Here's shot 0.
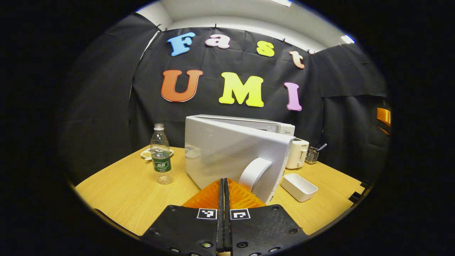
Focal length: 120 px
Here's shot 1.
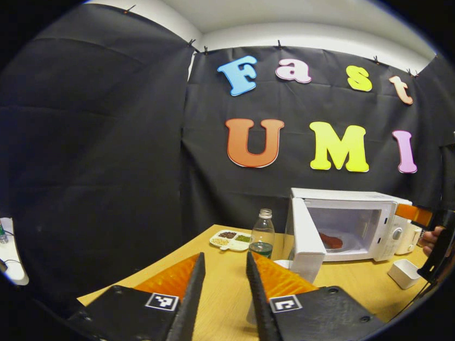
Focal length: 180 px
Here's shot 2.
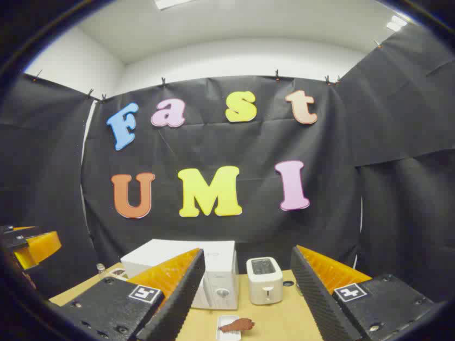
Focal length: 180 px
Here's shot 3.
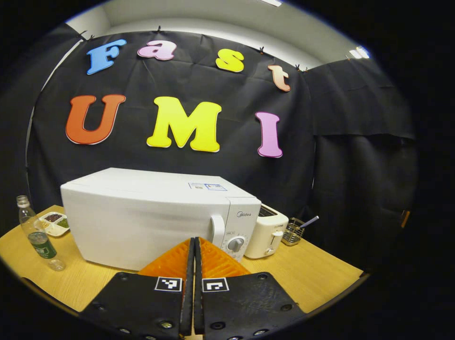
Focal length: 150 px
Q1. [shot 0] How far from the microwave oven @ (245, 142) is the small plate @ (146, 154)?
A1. 54.3 cm

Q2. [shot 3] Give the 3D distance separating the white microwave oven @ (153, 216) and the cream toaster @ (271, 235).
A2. 31.0 cm

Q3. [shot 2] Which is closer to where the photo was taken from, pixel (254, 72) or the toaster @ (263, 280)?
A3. the toaster @ (263, 280)

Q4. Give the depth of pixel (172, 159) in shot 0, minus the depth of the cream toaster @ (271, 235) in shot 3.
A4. 11.1 cm

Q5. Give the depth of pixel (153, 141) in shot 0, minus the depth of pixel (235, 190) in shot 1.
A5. -60.8 cm

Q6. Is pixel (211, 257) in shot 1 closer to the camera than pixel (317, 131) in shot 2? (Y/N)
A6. Y

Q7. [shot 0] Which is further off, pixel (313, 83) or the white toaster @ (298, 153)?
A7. pixel (313, 83)

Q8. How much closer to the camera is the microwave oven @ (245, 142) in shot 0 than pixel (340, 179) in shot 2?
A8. 71.8 cm

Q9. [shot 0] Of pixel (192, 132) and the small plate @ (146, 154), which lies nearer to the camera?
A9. pixel (192, 132)

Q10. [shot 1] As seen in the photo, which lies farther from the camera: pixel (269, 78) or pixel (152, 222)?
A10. pixel (269, 78)

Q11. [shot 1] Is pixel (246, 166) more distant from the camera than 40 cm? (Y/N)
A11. Y

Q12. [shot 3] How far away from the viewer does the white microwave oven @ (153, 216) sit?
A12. 21.3 cm

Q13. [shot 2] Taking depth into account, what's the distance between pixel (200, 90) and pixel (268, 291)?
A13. 129.4 cm

